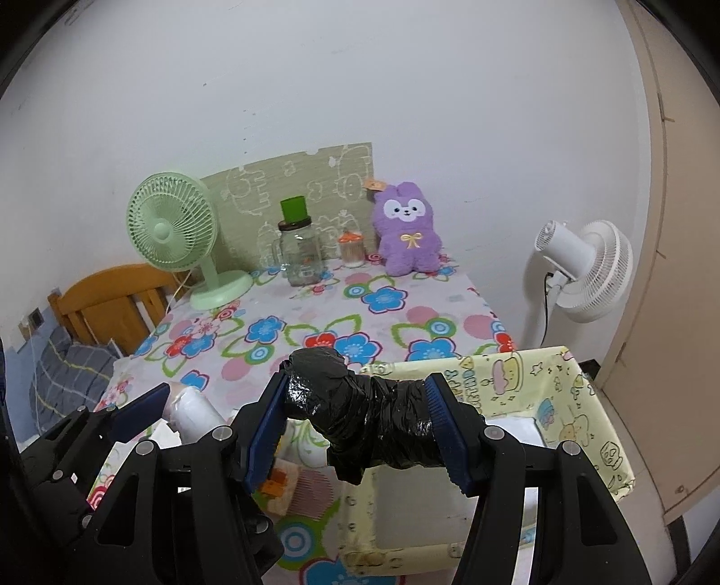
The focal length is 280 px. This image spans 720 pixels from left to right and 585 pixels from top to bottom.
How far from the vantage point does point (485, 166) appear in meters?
0.585

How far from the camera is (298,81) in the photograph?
1.547ft

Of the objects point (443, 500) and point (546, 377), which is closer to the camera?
point (443, 500)

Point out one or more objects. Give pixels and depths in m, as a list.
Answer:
- yellow cartoon-print box (581, 405): 0.160 m
- purple plush rabbit (407, 230): 0.551 m
- white floor fan (581, 266): 0.516 m

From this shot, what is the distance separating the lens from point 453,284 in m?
0.520

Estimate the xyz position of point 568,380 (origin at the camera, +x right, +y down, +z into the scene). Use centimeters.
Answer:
(18.4, 6.2, 18.5)

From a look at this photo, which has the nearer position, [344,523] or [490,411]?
[344,523]

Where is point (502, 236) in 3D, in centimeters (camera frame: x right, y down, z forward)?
(40.5, -20.1, 68.1)

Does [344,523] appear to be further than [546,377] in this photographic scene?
No

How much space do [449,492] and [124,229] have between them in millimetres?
999

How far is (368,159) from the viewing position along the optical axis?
1.922 ft

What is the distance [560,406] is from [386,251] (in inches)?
17.86

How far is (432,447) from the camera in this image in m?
0.098

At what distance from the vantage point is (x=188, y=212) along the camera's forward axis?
1.389ft

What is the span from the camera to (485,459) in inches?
2.65

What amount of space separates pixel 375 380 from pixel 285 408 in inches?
1.68

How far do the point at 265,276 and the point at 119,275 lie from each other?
555 mm

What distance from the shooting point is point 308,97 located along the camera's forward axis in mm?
497
